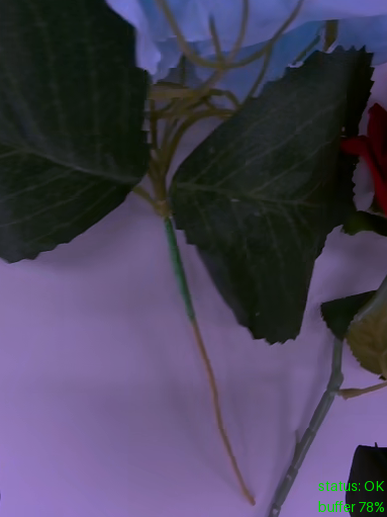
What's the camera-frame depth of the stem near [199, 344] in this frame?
About 19.3 centimeters.

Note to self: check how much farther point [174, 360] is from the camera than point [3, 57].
About 11.1 centimeters.

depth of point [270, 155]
About 10.6 centimeters.

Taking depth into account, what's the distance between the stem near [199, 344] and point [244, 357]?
About 2.6 centimeters.

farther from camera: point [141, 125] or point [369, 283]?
Point [369, 283].

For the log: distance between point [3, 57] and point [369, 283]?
About 18.0 centimeters.

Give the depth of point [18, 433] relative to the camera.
About 19.5 centimeters.

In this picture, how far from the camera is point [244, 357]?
About 20.2 centimeters.

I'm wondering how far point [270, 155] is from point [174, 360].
About 12.1 centimeters.

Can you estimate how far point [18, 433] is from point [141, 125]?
About 16.8 centimeters.

